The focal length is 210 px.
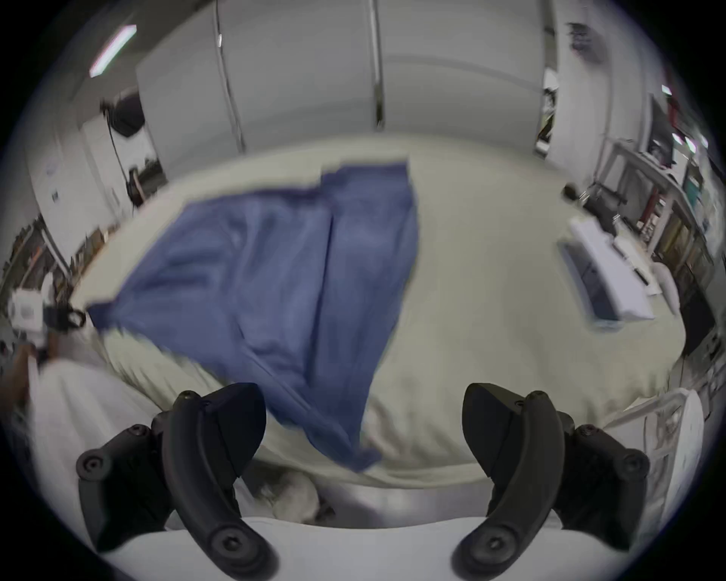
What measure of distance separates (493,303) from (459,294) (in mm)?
37

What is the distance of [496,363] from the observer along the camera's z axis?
15.6 centimetres

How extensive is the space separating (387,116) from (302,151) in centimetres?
52.2

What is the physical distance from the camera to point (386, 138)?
649mm

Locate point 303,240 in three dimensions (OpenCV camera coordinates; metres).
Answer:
(-0.080, -0.069, 0.278)

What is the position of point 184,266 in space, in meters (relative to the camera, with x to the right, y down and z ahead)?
(-0.305, -0.041, 0.285)

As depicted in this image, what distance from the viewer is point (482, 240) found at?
0.252 m

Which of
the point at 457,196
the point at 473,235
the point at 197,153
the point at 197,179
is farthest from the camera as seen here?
the point at 197,153

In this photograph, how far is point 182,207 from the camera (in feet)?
1.522

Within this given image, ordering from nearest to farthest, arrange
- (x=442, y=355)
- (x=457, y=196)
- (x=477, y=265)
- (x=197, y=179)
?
(x=442, y=355)
(x=477, y=265)
(x=457, y=196)
(x=197, y=179)

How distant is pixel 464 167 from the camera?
425mm

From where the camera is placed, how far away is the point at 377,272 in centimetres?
23.4

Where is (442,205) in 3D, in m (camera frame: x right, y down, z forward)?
(0.126, -0.134, 0.305)

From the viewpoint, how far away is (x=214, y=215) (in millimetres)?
369

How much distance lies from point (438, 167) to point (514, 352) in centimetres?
42.5

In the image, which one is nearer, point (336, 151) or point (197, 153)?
point (336, 151)

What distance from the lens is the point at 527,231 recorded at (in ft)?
0.860

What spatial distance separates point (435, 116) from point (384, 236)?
39.96 inches

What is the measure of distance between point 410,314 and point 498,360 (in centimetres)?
9.2

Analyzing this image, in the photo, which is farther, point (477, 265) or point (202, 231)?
point (202, 231)

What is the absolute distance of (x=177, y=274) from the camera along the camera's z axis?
0.277 m

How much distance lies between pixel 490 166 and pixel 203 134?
166.9 centimetres

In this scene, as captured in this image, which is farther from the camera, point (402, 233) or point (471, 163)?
point (471, 163)
